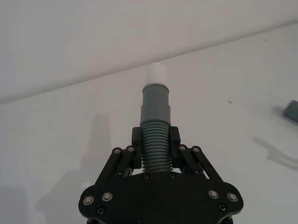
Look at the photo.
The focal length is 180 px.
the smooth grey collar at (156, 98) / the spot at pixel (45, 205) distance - 16.1 cm
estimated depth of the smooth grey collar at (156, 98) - 17.3 cm
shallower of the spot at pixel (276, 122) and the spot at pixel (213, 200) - the spot at pixel (213, 200)
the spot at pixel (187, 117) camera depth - 28.1 cm
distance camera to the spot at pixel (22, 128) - 25.3 cm
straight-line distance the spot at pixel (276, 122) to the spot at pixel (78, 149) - 29.9 cm
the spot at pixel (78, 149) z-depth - 23.6 cm
